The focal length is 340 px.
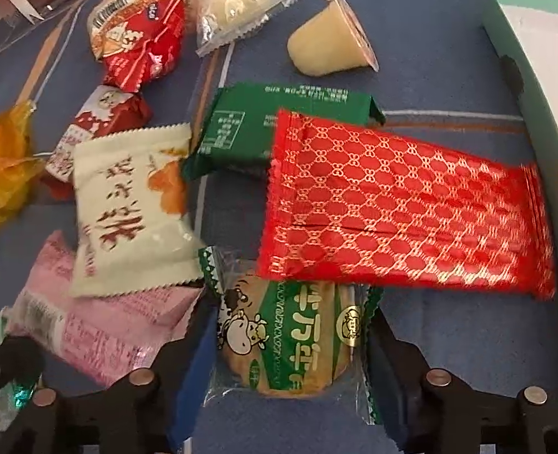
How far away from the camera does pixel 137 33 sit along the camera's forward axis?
161mm

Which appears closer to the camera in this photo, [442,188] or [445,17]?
[442,188]

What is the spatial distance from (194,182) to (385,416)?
13.2cm

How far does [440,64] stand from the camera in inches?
6.02

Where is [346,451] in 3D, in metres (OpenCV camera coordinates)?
(0.026, 0.087, 0.110)

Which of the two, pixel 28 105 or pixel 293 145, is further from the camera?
pixel 28 105

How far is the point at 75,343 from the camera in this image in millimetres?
117

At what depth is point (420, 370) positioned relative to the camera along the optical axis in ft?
0.256

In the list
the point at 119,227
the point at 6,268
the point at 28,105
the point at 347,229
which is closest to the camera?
the point at 347,229

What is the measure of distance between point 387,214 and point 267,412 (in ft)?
0.292

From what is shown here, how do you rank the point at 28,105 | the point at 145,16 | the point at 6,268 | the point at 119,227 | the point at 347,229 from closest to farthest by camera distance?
the point at 347,229
the point at 119,227
the point at 145,16
the point at 6,268
the point at 28,105

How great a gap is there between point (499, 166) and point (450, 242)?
4.5 centimetres

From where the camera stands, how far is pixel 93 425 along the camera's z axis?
62 millimetres

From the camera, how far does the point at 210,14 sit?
0.161m

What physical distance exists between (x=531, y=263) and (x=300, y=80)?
0.141m

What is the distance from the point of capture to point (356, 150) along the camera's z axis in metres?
0.107

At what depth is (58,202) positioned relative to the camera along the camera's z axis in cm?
18.4

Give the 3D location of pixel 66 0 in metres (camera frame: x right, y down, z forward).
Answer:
(-0.281, -0.295, 0.308)

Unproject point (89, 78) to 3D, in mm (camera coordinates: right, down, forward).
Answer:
(-149, -115, 219)

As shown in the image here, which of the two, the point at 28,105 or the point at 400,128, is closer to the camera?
the point at 400,128

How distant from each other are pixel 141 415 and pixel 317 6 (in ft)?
0.742

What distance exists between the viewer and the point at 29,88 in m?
0.248

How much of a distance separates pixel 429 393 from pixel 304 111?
110 millimetres
